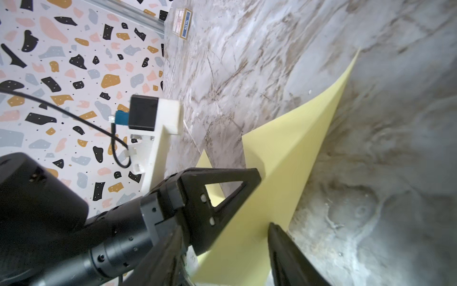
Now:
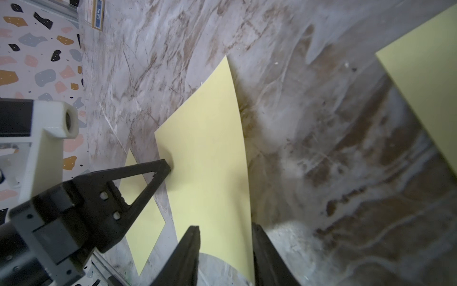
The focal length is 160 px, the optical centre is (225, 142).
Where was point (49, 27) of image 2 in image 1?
[143, 39]
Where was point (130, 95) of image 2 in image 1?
[211, 99]
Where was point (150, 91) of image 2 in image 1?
[234, 97]
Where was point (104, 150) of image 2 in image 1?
[177, 146]
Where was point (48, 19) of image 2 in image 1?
[143, 33]
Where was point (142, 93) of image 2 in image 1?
[225, 98]
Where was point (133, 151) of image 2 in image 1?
[208, 153]
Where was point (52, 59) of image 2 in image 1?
[142, 65]
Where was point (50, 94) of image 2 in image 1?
[139, 93]
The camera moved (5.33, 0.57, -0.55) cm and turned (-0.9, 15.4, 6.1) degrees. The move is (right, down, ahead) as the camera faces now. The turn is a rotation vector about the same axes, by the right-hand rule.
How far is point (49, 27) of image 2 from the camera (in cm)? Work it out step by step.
Same point in image 1: (143, 39)
Lens distortion: small, but non-square pixels can throw off triangulation
Estimated depth ≈ 50.6 cm
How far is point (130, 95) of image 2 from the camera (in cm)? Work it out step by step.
Same point in image 1: (211, 99)
Lens distortion: small
Corrected for the turn = (211, 99) rotated by (0.9, -15.4, -6.1) degrees = (160, 98)
Disparity in x = 160 - 130 = 30 px
Pixels from centre = 160 - 225 = -65 px
Depth = (focal length * move right - pixels from centre * move ahead) / disparity = (160 * 5.33 - (-65) * (-0.55)) / 30 = (852.8 - 35.75) / 30 = 817.05 / 30 = 27.2 cm
